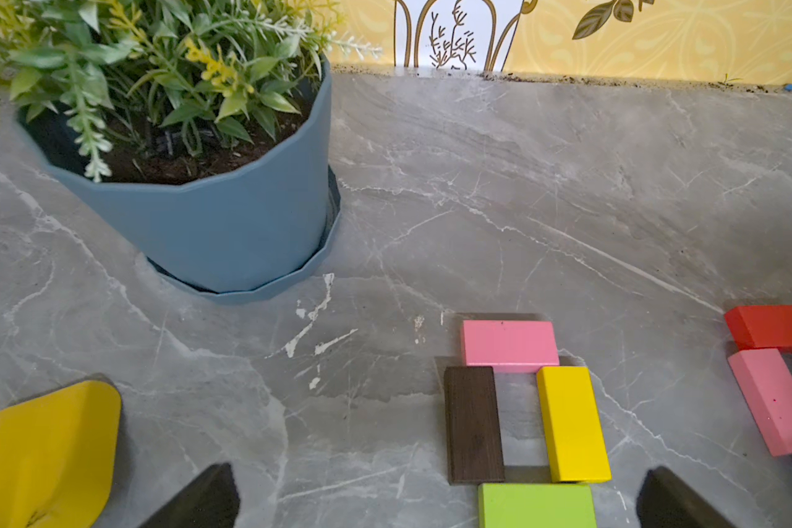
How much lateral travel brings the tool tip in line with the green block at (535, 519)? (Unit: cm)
5.5 centimeters to the right
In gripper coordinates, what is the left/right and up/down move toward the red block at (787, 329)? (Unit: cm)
25.2 centimeters to the right, 8.9 centimeters down
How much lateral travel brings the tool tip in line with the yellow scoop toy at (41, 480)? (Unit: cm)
18.1 centimeters to the left
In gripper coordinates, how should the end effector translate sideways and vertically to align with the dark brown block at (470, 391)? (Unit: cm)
2.4 centimeters to the right, 9.1 centimeters down
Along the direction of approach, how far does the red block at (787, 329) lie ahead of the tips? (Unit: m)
Approx. 0.175 meters
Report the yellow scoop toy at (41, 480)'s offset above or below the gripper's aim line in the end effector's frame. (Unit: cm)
8.8 centimeters down
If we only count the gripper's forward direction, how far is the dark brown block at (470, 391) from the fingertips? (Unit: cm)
Approx. 12.3 centimeters
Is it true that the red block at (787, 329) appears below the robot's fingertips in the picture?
No
